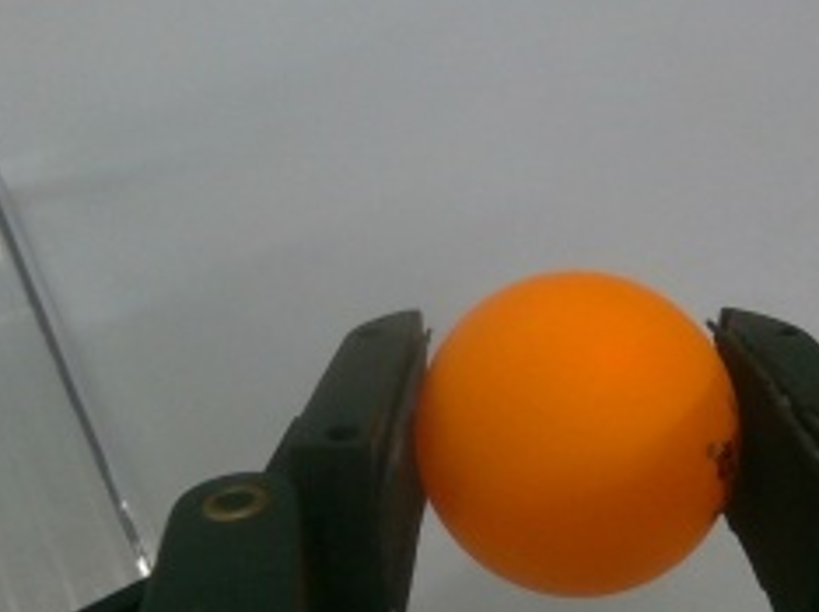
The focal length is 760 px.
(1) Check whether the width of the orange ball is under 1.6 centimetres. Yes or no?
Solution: No.
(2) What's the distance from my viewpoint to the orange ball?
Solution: 8.0 centimetres.
